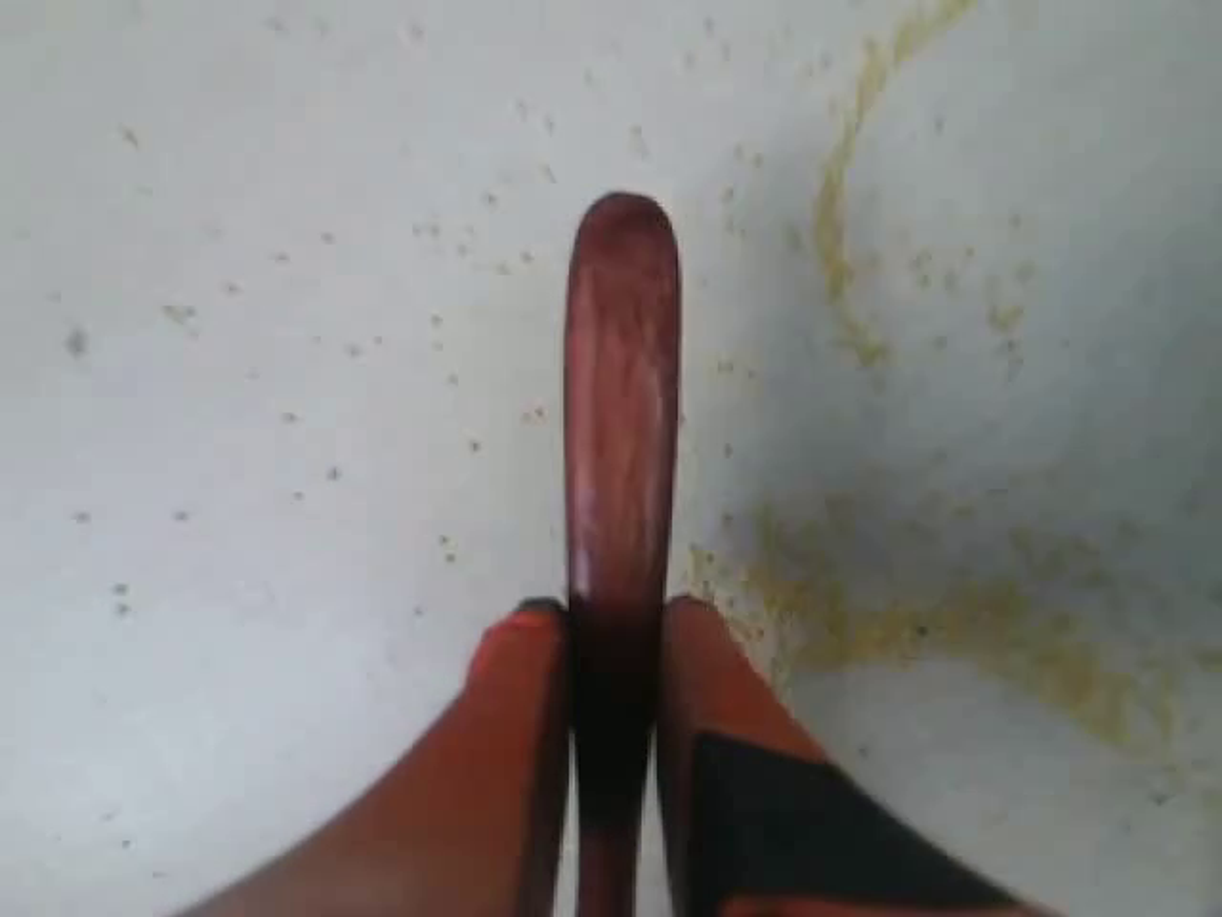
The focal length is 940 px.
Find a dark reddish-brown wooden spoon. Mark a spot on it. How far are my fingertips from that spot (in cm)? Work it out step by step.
Where the fingertips would meet: at (621, 667), depth ≈ 12.0 cm
Dark reddish-brown wooden spoon: at (621, 333), depth ≈ 9.3 cm
Ahead = object depth - fingertip depth = 9.3 - 12.0 = -2.7 cm
Right of the fingertips ≈ 0.0 cm
Down from the fingertips ≈ -4.0 cm
Total distance = sqrt(ahead^2 + right^2 + down^2) = sqrt((-2.7)^2 + 0.0^2 + (-4.0)^2) = 4.8 cm
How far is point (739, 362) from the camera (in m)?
0.151
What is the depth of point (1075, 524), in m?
0.148
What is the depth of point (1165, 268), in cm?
14.5
